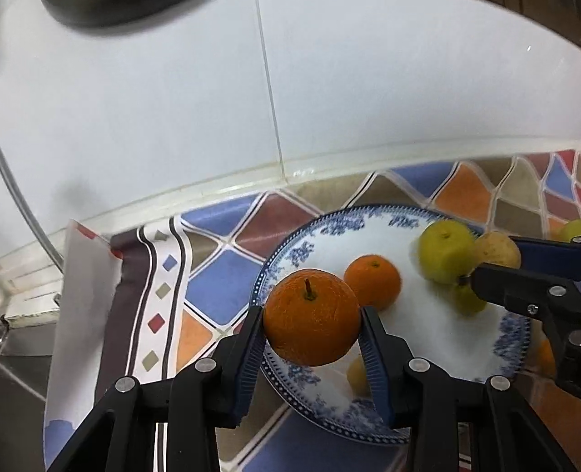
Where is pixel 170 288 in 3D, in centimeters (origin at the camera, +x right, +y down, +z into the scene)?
(-11.4, 4.9, 24.5)

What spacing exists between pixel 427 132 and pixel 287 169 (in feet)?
0.54

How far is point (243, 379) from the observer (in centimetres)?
7.4

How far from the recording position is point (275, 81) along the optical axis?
22.3 cm

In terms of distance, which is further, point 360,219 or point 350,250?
point 360,219

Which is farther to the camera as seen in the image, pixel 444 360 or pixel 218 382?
pixel 444 360

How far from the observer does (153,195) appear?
0.27 m

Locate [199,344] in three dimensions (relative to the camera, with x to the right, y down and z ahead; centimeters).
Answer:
(-7.1, 8.2, 19.5)

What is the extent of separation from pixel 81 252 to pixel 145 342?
10.3 centimetres

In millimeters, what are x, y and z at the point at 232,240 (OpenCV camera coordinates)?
(-58, 5, 277)

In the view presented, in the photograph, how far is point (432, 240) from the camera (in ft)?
0.60

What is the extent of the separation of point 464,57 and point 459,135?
10.0 centimetres

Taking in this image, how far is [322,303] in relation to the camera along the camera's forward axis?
9.5 centimetres

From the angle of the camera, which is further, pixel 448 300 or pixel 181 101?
pixel 181 101

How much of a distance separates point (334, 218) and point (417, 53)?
7.63 inches

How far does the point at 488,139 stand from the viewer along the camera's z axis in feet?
0.94

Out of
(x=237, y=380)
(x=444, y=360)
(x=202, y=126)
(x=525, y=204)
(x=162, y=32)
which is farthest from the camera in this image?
(x=525, y=204)

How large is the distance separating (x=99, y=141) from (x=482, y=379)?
14.62 inches

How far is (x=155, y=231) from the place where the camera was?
0.25 meters

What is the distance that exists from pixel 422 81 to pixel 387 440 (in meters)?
0.31

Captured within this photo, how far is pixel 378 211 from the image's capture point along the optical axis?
0.27 m

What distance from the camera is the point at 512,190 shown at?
0.904 ft

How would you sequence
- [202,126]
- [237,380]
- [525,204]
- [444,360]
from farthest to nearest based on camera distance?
[525,204] → [202,126] → [444,360] → [237,380]
